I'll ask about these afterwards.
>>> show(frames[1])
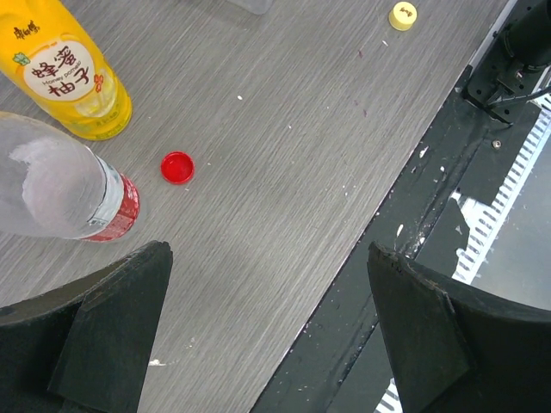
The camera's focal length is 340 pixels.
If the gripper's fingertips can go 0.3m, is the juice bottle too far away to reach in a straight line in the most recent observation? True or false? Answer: false
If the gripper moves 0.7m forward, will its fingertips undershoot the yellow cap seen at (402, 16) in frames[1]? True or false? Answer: false
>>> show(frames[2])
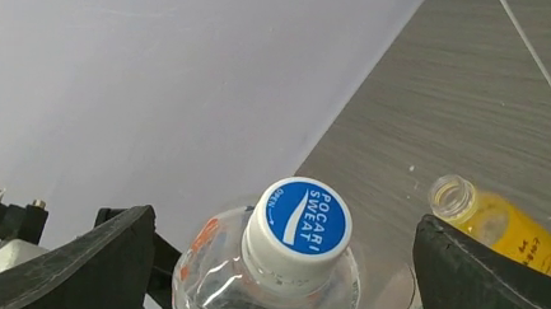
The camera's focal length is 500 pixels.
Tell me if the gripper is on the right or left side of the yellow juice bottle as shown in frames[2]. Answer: left
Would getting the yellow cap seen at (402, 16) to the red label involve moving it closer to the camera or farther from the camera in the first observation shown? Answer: closer
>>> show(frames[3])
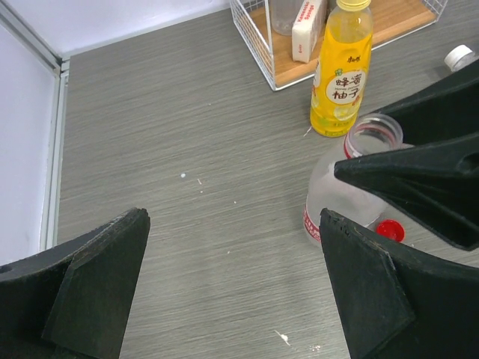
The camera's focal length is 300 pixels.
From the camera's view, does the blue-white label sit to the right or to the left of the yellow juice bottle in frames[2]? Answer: left
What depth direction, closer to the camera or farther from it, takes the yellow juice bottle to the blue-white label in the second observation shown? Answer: closer
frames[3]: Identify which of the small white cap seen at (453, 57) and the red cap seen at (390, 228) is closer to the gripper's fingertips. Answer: red cap
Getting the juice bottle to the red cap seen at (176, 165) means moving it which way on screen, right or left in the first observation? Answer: right
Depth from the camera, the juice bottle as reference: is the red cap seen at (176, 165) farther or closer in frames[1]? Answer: farther
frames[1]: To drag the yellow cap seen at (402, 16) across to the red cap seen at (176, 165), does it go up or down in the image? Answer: down
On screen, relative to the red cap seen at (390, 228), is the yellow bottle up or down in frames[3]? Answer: up
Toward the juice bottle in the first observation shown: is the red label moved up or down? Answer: up
